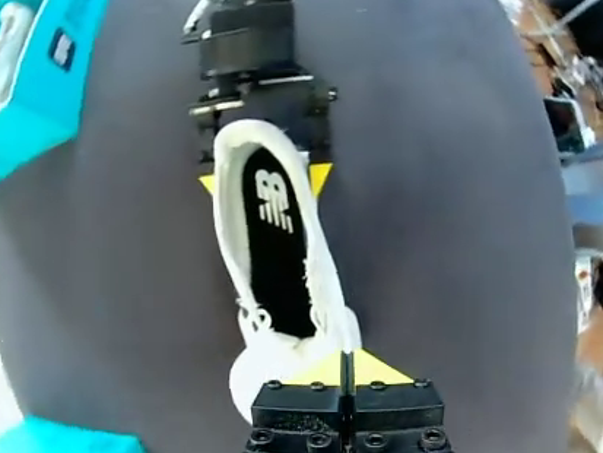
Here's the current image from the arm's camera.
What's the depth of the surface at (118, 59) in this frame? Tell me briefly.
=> Roughly 338 millimeters from the viewpoint.
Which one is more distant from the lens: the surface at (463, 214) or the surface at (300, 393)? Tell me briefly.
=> The surface at (463, 214) is the farther one.
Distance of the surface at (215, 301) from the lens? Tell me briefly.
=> Close to 315 millimeters.
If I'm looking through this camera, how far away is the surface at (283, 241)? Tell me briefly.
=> 282 millimeters or so.
